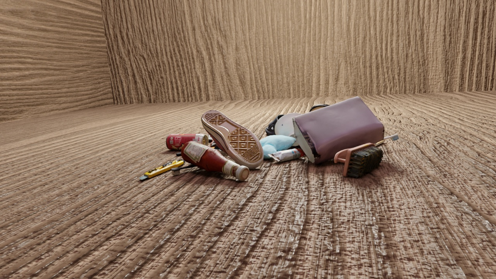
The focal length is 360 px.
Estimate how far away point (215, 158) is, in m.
0.839
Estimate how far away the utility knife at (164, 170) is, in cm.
92.8
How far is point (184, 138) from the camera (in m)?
1.149
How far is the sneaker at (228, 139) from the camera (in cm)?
97.6
